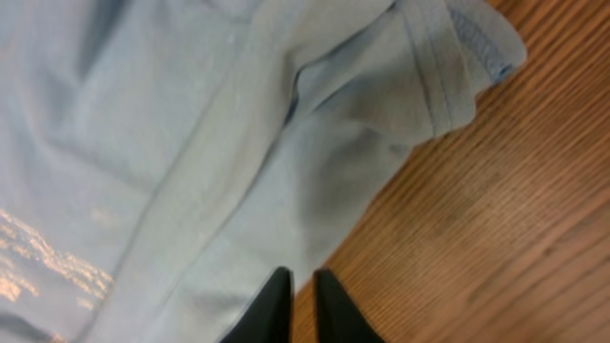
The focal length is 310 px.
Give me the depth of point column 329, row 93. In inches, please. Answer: I'd say 5 inches.
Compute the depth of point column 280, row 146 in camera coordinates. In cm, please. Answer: Somewhere near 16 centimetres.
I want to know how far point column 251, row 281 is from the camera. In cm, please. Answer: 19 centimetres, roughly.
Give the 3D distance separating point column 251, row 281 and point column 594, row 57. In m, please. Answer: Somewhere around 0.20 metres.
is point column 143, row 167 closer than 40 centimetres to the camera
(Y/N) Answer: Y
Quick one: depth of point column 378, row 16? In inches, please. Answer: It's roughly 5 inches from the lens.
